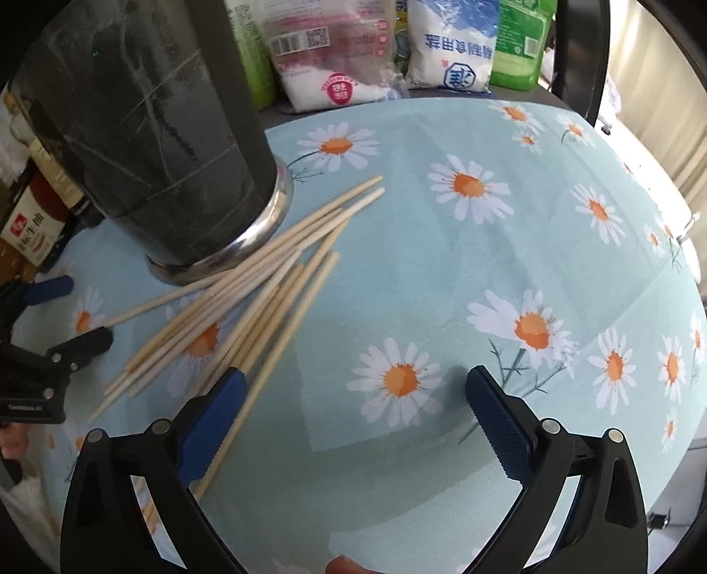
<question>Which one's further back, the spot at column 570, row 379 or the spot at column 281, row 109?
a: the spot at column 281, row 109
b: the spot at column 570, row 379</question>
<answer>a</answer>
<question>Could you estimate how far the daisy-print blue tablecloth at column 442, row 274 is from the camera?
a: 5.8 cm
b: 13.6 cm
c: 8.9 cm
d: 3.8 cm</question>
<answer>b</answer>
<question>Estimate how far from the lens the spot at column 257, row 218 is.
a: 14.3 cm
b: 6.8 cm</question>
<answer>a</answer>
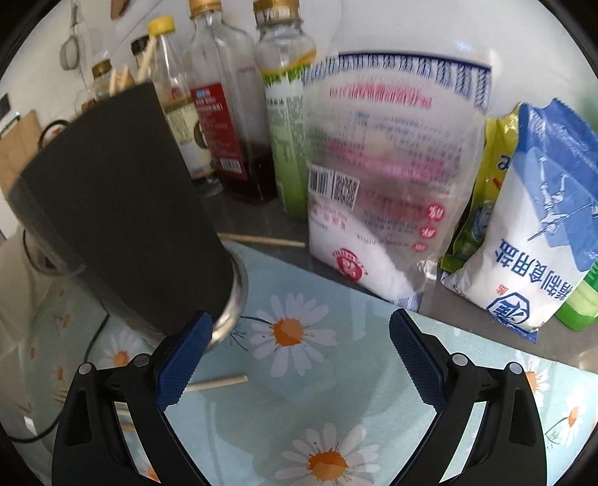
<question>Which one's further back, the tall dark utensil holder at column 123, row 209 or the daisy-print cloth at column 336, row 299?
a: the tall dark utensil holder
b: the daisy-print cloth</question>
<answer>b</answer>
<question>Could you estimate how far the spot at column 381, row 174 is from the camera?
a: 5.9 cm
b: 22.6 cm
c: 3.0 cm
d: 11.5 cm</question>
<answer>d</answer>
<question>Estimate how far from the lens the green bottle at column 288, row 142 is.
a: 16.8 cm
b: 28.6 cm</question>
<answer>a</answer>
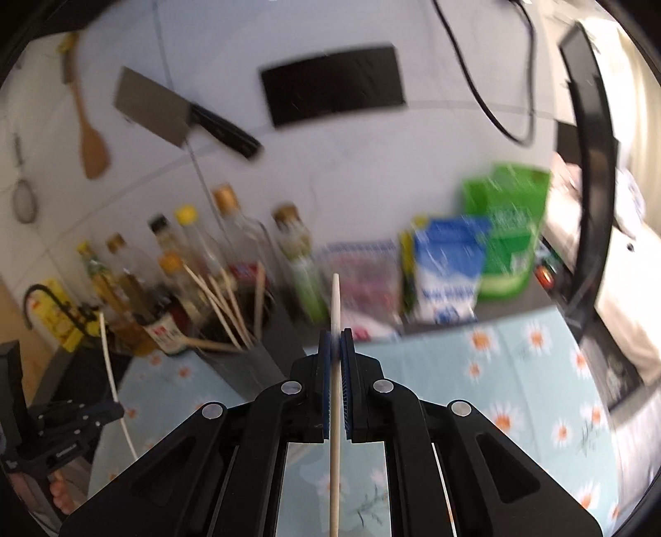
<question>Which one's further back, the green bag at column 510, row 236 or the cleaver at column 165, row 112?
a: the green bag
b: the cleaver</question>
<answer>a</answer>
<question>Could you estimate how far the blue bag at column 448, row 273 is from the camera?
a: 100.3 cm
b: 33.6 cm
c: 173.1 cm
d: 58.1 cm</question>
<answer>b</answer>
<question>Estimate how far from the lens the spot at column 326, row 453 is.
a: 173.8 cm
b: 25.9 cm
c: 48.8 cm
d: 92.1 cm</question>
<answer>b</answer>
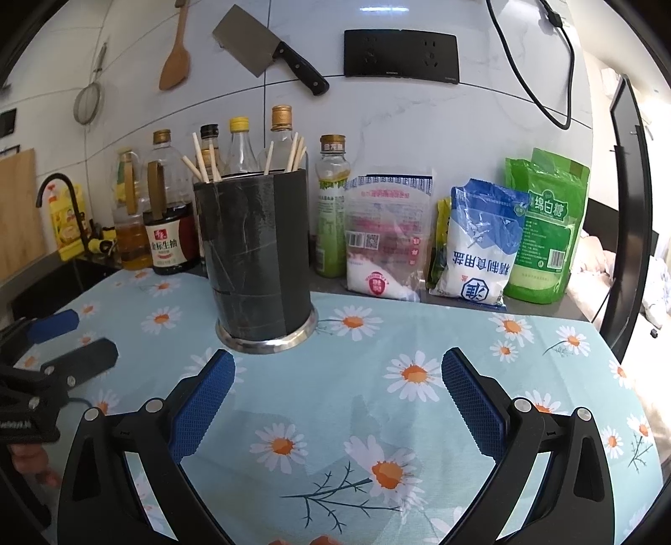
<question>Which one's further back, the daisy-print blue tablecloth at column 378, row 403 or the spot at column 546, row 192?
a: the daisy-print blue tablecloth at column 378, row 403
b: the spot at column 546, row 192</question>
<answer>b</answer>
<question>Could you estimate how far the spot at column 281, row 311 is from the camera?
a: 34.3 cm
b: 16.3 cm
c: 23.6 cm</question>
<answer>c</answer>
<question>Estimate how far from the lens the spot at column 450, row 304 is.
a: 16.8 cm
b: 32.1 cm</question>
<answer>b</answer>
